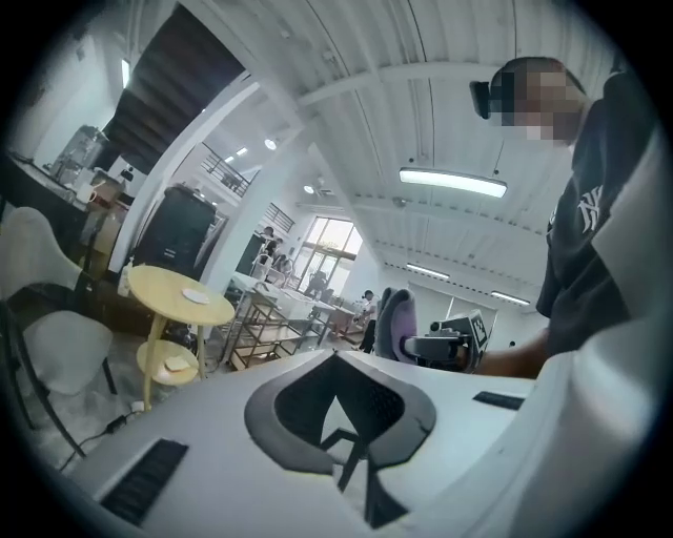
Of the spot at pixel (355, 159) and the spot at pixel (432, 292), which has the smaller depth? the spot at pixel (355, 159)
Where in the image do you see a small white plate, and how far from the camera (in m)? (196, 297), 0.61 meters
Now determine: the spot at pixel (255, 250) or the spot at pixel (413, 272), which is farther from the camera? the spot at pixel (413, 272)
